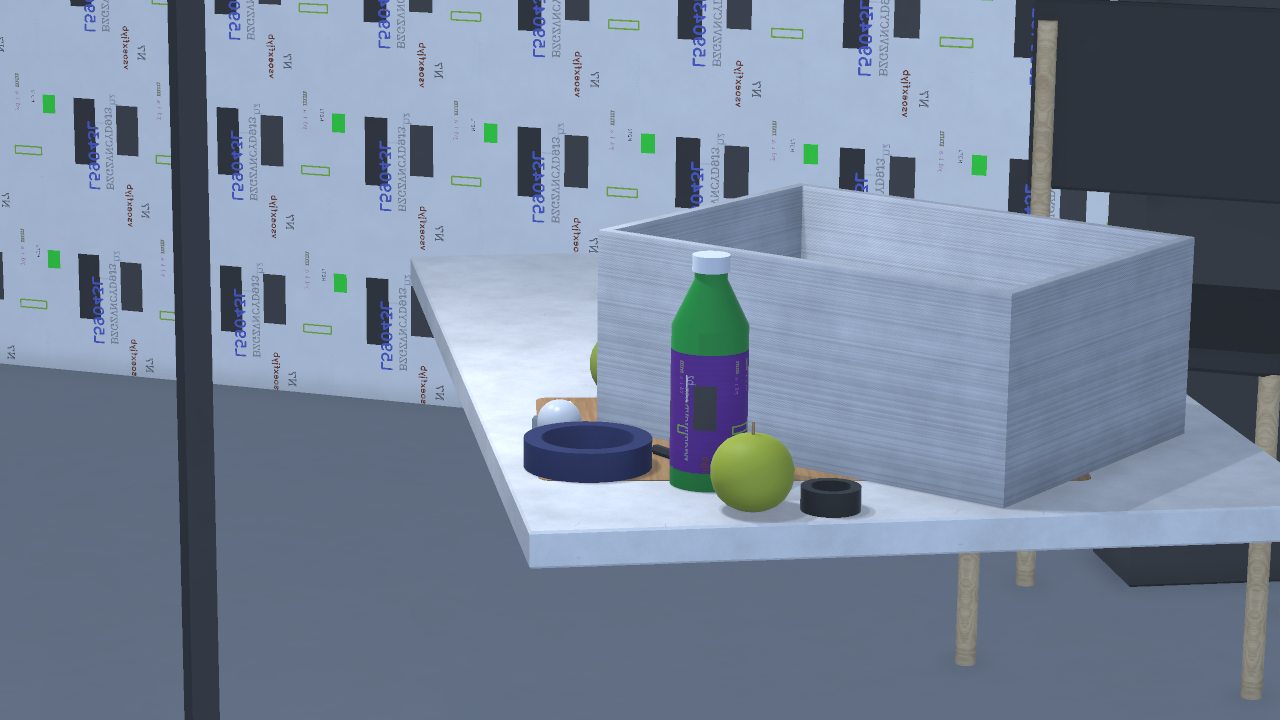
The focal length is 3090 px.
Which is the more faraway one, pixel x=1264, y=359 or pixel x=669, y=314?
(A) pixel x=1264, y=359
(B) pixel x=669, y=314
A
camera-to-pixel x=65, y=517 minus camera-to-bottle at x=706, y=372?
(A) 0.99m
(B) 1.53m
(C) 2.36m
C
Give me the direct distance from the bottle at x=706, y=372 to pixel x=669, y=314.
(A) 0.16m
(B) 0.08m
A
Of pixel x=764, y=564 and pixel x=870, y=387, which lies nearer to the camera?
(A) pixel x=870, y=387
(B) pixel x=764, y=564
A
